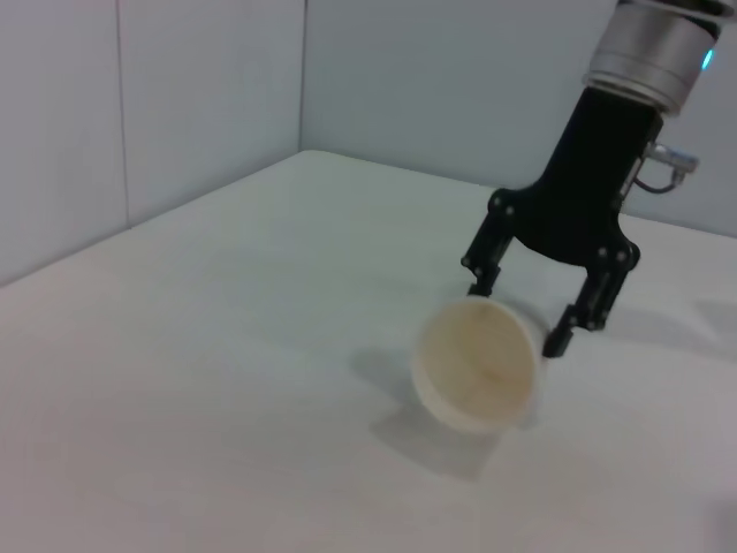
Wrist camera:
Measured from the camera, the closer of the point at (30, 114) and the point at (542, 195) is the point at (542, 195).
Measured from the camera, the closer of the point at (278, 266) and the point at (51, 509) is the point at (51, 509).
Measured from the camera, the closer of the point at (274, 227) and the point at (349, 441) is the point at (349, 441).
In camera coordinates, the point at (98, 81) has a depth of 58.1 cm.
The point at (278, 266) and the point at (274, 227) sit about 9.4 cm from each other.
